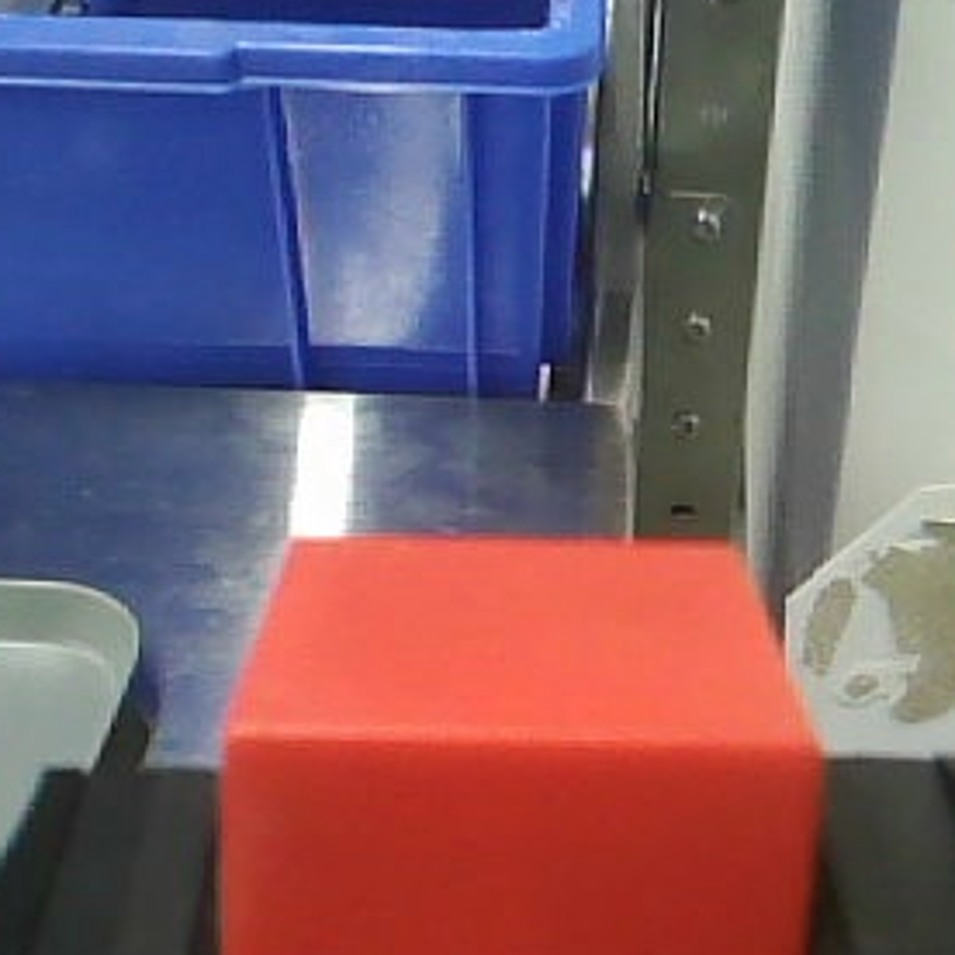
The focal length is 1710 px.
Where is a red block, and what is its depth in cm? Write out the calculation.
Location: (524, 776)
Edges: (223, 892), (807, 892)
Span in the image = 807 - 223 = 584 px
Actual span ≈ 3.4 cm
Distance = focal length * actual span / span in the image = 1710 * 3.4 / 584 = 10.0 cm
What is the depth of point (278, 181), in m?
0.580
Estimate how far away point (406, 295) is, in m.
0.609
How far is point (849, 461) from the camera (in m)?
0.881
